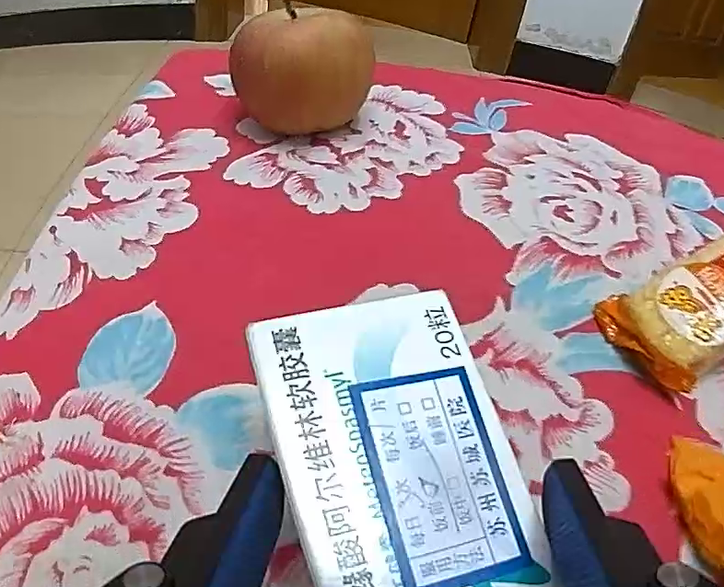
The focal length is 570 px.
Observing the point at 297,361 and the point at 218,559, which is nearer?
the point at 218,559

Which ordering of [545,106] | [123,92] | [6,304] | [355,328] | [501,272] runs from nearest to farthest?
[355,328] < [6,304] < [501,272] < [545,106] < [123,92]

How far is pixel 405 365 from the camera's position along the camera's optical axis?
12.4 cm

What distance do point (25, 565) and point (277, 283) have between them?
0.129 m

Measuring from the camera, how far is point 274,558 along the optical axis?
13.6 cm

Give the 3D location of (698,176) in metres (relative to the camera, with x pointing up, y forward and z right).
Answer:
(0.077, 0.305, 0.209)

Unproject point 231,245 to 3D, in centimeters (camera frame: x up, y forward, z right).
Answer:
(1.9, 21.6, -5.1)

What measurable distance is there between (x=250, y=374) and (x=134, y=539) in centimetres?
6.4

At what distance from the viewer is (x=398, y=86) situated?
0.327 m

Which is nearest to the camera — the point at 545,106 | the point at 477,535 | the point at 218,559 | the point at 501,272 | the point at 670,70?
the point at 218,559

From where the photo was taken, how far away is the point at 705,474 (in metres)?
0.150

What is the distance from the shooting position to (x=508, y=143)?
0.293 meters

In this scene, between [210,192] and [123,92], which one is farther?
[123,92]

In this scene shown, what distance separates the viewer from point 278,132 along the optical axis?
0.267 metres

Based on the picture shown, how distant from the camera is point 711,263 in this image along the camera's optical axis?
0.189 m

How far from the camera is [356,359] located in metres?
0.123

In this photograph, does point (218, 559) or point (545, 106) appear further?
point (545, 106)

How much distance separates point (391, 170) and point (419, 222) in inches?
1.49

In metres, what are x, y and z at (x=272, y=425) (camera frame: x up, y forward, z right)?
(-0.027, 0.113, -0.019)

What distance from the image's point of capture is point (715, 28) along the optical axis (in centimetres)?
187.5

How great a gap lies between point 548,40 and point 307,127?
63.28 inches

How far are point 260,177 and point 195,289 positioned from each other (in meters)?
0.072

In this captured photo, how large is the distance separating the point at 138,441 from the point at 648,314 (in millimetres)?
178
